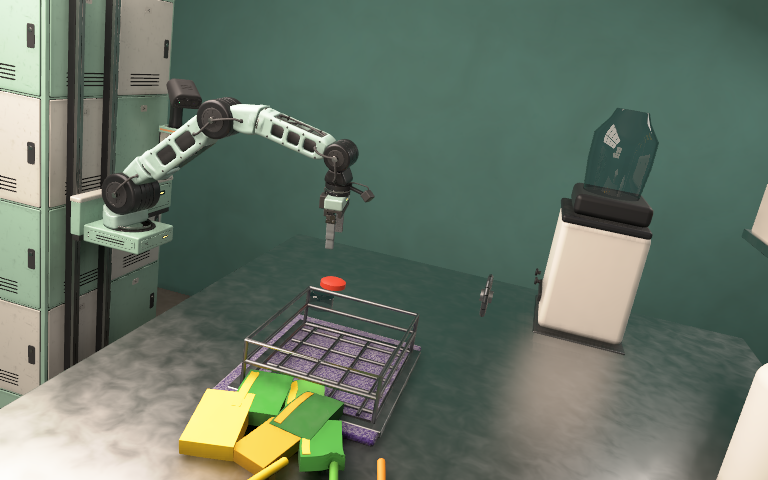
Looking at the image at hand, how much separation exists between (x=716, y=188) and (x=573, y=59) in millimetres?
935

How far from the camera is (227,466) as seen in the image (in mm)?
1111

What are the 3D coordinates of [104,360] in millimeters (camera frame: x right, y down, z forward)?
(-624, 269, 1381)

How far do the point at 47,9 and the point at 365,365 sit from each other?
1187 mm

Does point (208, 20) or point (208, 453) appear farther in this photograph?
point (208, 20)

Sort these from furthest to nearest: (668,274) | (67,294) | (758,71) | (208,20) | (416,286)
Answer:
(208,20) > (668,274) > (758,71) > (416,286) > (67,294)

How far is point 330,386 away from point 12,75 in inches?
45.91

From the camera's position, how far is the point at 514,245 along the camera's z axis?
10.900ft

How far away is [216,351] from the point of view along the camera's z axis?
4.917 ft

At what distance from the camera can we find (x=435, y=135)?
3291 mm

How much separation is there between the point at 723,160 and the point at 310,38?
2178mm

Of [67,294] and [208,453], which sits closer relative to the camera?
[208,453]

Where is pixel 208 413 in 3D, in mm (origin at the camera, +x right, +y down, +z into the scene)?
(-338, 334, 1189)

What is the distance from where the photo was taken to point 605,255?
1.84 m

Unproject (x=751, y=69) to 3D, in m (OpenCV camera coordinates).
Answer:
(1.692, -0.785, 2.846)

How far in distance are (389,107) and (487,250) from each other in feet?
3.08

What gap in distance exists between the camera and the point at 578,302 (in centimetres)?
189.8

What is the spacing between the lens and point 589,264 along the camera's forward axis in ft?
6.11

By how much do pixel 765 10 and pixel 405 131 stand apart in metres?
1.75

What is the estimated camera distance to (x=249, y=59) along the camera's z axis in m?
3.46

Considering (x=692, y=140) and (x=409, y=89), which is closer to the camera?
(x=692, y=140)

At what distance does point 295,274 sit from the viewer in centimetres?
207.7

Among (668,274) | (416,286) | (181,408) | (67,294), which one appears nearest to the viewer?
(181,408)
